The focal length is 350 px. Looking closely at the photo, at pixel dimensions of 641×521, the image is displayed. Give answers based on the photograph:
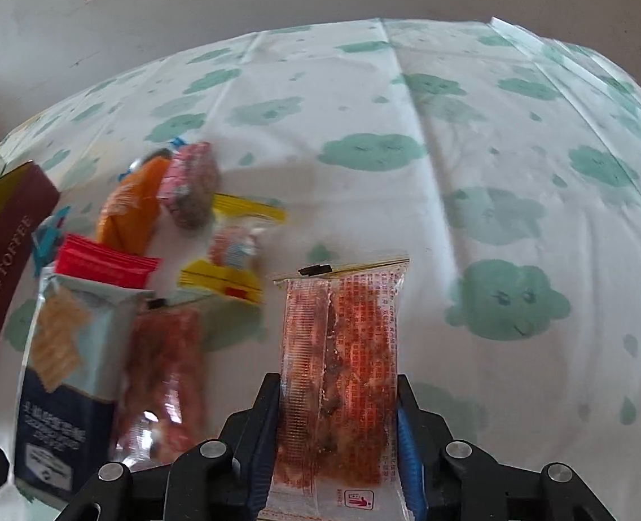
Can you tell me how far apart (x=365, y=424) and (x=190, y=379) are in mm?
76

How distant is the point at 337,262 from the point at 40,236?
0.728ft

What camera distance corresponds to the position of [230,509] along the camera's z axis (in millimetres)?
60

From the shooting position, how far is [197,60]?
422mm

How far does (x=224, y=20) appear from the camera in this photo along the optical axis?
3.112 feet

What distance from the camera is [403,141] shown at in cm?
22.9

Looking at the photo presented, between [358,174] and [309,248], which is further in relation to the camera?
[358,174]

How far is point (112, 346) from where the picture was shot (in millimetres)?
128

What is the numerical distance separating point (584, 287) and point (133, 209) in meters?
0.26

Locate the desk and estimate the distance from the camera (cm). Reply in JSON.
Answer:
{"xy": [530, 148], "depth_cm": 21.4}

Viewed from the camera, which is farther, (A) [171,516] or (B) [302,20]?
(B) [302,20]

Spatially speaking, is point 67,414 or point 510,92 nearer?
point 67,414

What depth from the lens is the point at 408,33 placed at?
37.7cm

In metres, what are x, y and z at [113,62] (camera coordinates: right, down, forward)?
(-0.828, -0.815, 1.048)

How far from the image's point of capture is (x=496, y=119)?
23.9 centimetres

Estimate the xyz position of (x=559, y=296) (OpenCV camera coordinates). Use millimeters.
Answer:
(121, 16, 146)

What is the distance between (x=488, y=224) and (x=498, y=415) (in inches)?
4.09

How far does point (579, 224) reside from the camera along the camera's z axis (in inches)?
6.66
